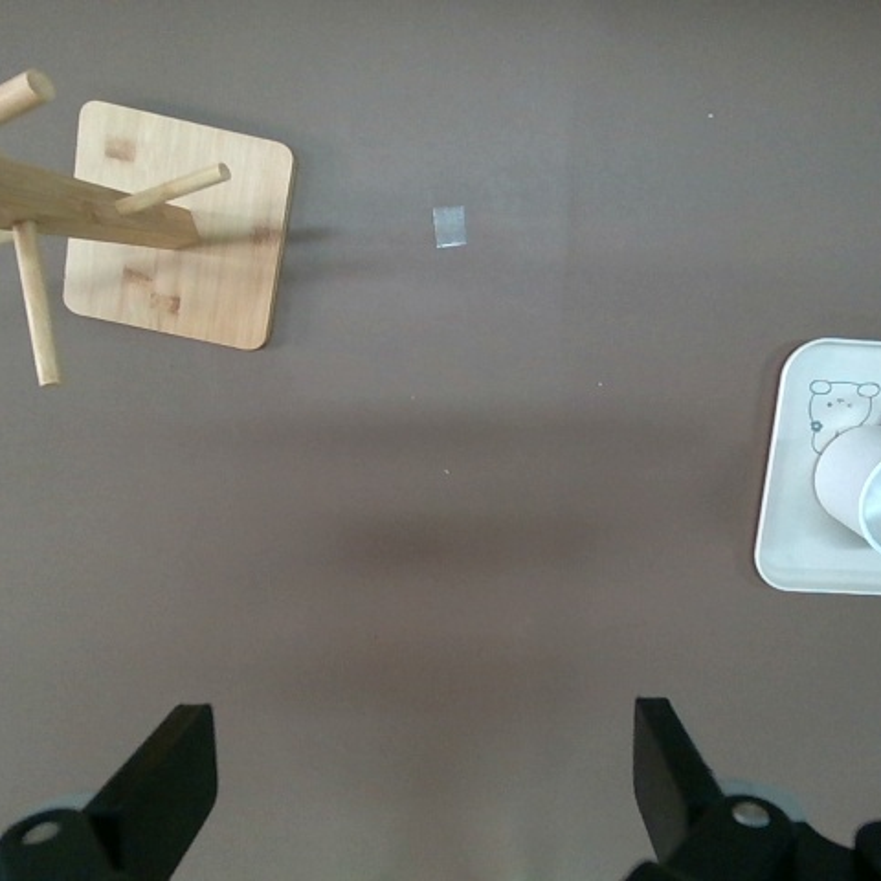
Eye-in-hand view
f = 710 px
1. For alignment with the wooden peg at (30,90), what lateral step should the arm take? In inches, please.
Roughly 5.2 inches to the left for the wooden peg at (30,90).
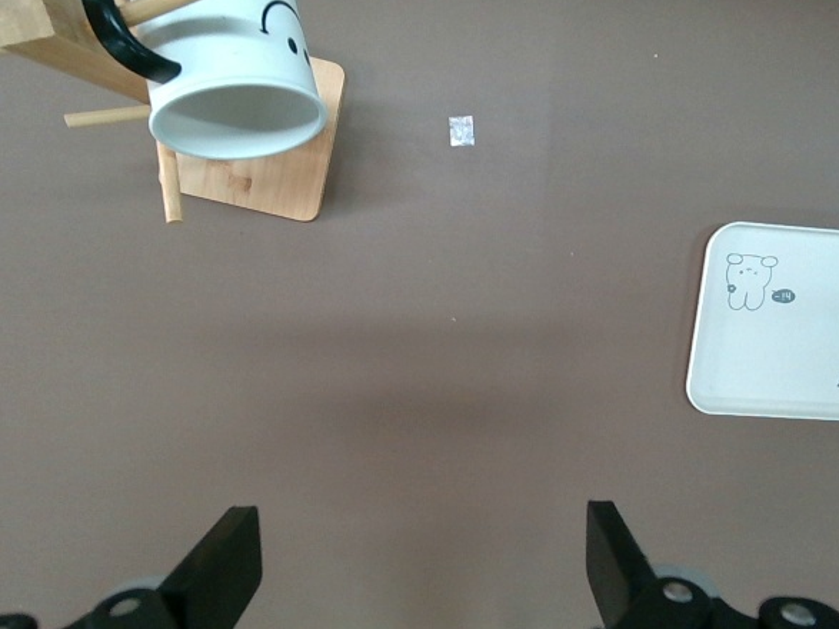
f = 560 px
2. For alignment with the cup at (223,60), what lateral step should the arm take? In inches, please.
Roughly 4.3 inches to the left for the cup at (223,60).
